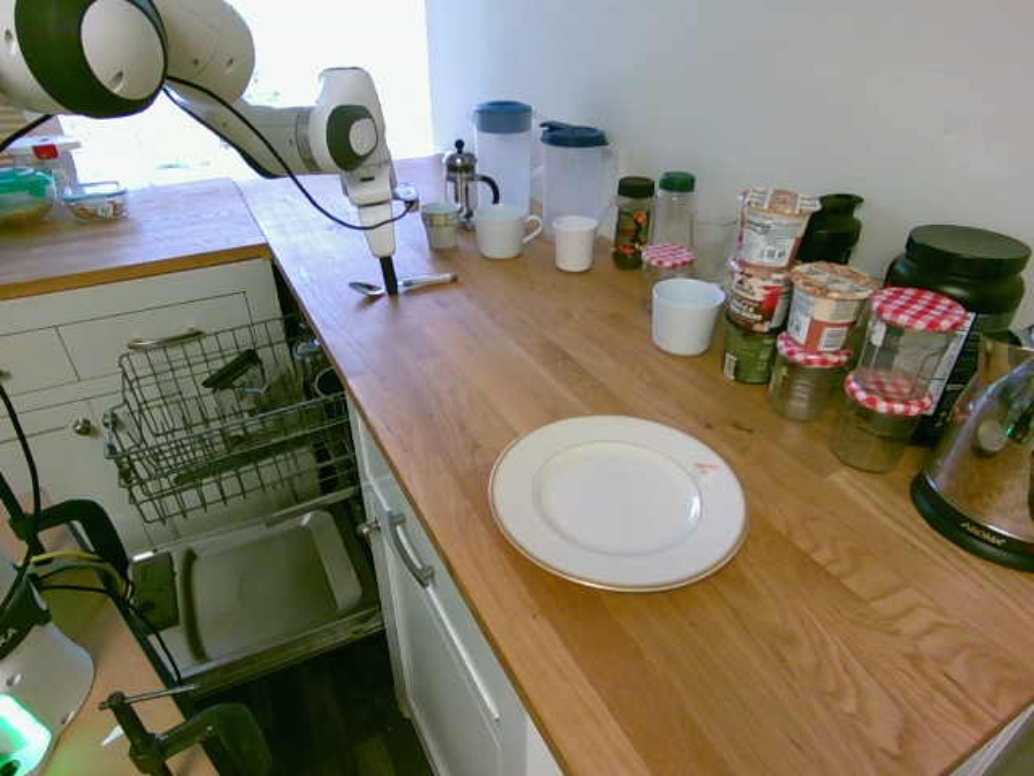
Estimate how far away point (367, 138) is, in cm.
86.2
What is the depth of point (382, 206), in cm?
92.1
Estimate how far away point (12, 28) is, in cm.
43.3
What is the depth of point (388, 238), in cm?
93.4
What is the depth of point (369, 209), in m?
0.917
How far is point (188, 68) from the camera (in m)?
0.595
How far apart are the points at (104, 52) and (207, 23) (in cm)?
16.5
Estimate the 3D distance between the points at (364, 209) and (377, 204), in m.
0.021
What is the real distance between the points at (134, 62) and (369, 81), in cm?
46.8
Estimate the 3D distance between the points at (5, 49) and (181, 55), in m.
0.162
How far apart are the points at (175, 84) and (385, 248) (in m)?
0.363
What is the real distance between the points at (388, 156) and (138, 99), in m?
0.487
